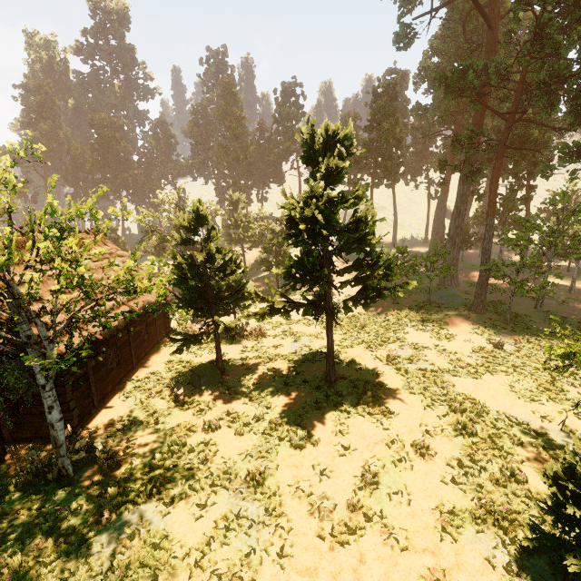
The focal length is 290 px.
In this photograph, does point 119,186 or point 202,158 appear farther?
point 202,158

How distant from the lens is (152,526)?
8.12 meters

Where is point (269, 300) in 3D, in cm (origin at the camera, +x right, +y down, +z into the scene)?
(-99, 49, 1354)

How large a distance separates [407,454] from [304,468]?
353 cm

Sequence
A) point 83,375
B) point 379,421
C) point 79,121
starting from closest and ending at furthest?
point 379,421 → point 83,375 → point 79,121

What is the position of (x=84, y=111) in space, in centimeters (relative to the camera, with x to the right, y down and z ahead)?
(-5065, -4417, 7156)

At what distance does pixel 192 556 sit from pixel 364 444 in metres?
6.12

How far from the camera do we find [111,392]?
48.1 feet

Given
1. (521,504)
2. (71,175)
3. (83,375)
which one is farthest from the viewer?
(71,175)

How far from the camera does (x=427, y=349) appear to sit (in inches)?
671

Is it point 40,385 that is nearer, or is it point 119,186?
point 40,385

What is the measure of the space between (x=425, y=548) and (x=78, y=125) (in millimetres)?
102564

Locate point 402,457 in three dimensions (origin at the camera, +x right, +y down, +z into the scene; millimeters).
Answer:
(3775, 5640, 9781)

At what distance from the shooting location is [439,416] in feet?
37.7

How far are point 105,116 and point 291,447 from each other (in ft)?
246

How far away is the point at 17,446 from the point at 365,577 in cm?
1291

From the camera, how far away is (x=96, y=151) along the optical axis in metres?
58.9

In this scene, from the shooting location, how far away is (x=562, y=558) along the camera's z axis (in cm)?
680

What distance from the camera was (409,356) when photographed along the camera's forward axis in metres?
16.2

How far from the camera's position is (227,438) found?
11227 mm

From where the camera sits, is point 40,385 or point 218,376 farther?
point 218,376

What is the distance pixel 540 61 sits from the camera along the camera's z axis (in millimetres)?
23844

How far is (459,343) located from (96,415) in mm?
19824
